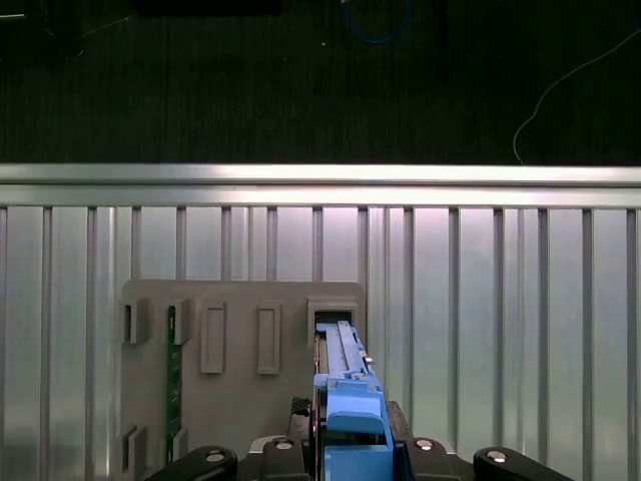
Query: camera to the green memory stick at (172, 372) distance pls
Result: ~320 mm
Query: Guess how far point (324, 245) is from the lens.
Result: ~346 mm
Query: Can you tell how far point (578, 130) is from the camera?
Result: ~1170 mm
Query: How far away does point (26, 307) sit from the point where this was shot?
Result: ~342 mm
